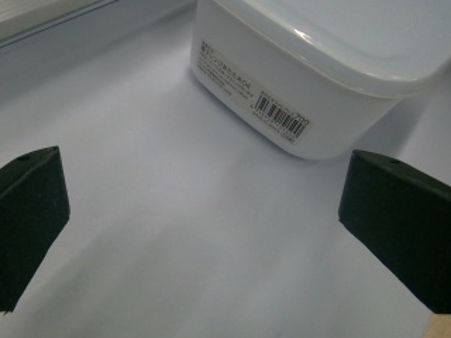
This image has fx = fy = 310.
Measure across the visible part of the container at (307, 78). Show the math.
Physical size: about 10.4 cm
Edge pixels: (198, 79), (430, 79)
Size in pixels = 430 - 198 = 232 px
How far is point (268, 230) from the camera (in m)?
0.143
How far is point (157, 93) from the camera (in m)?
0.179
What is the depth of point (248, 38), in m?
0.131
